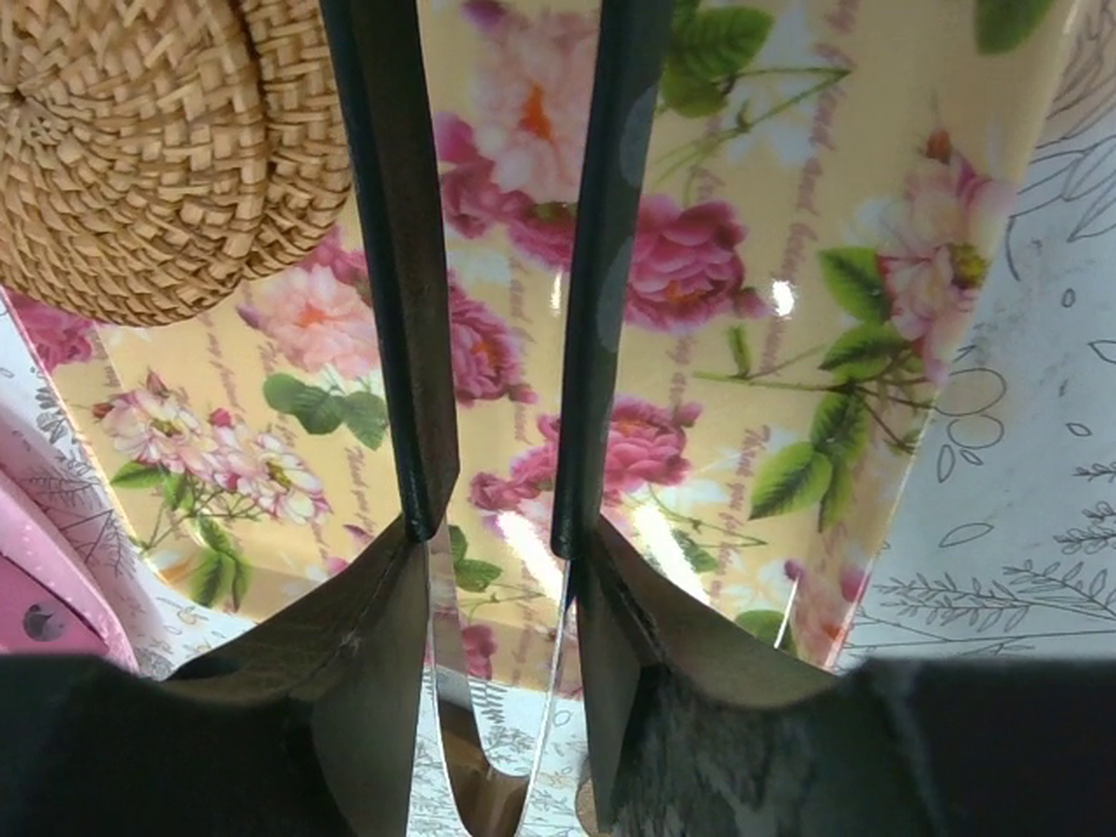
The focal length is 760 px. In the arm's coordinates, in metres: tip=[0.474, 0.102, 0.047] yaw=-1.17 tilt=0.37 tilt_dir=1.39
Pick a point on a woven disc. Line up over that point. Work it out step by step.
Woven disc: at (102, 138)
Going straight down, the gripper lands at: (549, 418)
Error right in the picture ≈ -0.086 m
Error up in the picture ≈ 0.061 m
Picture right, in the arm's axes = (cos(yaw), sin(yaw)) = (cos(-1.17), sin(-1.17)) = (0.390, -0.921)
Picture up, in the arm's axes = (-sin(yaw), cos(yaw)) = (0.921, 0.390)
Move = error right × picture right + error up × picture up = -0.086 × (0.390, -0.921) + 0.061 × (0.921, 0.390) = (0.023, 0.103) m
New position = tip + move = (0.474, 0.102) + (0.023, 0.103) = (0.497, 0.205) m
Distance to move = √(0.023² + 0.103²) = 0.106 m
Lined up before the move (within 0.02 m)? 0.106 ≥ 0.02, so no
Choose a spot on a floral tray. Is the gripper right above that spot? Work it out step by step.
Floral tray: at (846, 122)
Going straight down, the gripper lands at: (549, 418)
Error right in the picture ≈ 0.048 m
Error up in the picture ≈ 0.071 m
Picture right, in the arm's axes = (cos(yaw), sin(yaw)) = (cos(-1.17), sin(-1.17)) = (0.390, -0.921)
Picture up, in the arm's axes = (-sin(yaw), cos(yaw)) = (0.921, 0.390)
Move = error right × picture right + error up × picture up = 0.048 × (0.390, -0.921) + 0.071 × (0.921, 0.390) = (0.084, -0.017) m
New position = tip + move = (0.474, 0.102) + (0.084, -0.017) = (0.558, 0.085) m
Distance to move = √(0.084² + (-0.017)²) = 0.086 m
Lined up (within 0.02 m)? 0.086 ≥ 0.02, so no
